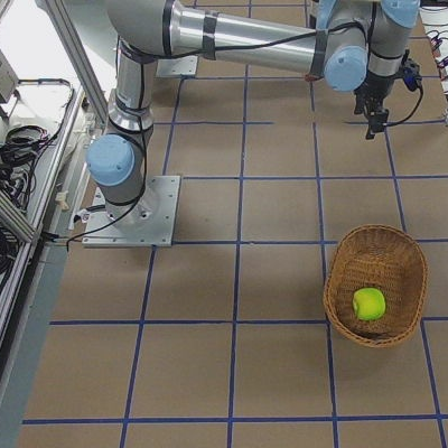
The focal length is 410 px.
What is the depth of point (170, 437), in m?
0.931
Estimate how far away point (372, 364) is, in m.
1.005
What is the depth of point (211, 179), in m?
1.299
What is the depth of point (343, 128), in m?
1.403
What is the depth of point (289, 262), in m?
1.151
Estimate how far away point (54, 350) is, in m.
1.028
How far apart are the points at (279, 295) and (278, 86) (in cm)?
83.9
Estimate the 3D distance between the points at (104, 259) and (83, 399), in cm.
38.0
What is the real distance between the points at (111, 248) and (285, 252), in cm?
49.6
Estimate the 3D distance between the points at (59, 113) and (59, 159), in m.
0.351
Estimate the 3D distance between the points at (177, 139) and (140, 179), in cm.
34.4
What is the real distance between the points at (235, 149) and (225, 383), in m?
0.766
